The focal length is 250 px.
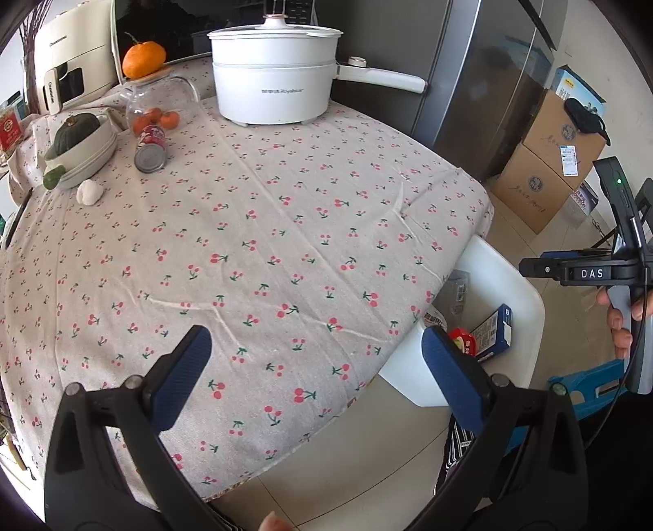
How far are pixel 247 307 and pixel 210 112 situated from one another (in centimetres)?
42.1

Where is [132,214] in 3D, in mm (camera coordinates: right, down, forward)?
(-234, -54, 254)

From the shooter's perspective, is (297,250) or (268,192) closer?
(297,250)

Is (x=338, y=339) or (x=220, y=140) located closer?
(x=338, y=339)

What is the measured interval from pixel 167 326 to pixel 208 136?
0.328 m

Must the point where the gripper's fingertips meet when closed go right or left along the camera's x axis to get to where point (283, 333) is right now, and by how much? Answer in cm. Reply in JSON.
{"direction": "left", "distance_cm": 2.7}

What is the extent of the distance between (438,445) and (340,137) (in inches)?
25.54

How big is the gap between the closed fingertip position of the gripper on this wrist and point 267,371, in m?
0.078

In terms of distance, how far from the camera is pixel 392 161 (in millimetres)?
361

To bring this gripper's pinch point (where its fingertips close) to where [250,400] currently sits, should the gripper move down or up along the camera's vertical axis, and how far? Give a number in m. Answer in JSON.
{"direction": "down", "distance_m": 0.071}

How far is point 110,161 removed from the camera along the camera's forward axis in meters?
0.315

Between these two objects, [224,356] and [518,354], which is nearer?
[224,356]

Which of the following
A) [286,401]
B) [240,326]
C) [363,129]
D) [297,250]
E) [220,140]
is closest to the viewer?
[286,401]

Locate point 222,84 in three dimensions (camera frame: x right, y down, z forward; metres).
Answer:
(-0.157, -0.288, 0.326)

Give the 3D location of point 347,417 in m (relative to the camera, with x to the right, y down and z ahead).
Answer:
(0.062, 0.313, 0.415)

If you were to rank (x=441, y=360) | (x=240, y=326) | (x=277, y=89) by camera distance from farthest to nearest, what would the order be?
(x=277, y=89)
(x=240, y=326)
(x=441, y=360)

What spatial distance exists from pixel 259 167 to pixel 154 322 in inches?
9.33

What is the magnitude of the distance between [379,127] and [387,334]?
1.293 feet

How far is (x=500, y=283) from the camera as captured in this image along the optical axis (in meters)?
0.359

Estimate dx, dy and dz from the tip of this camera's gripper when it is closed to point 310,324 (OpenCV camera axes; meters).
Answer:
(-0.004, 0.021, 0.074)

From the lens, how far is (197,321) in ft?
0.629

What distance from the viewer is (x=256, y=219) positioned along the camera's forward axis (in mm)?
267

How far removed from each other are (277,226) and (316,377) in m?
0.158

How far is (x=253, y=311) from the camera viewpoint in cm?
20.5

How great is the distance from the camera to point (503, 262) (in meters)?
0.339

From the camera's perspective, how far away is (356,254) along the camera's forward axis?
0.827 ft

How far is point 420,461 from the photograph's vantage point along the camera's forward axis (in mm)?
359
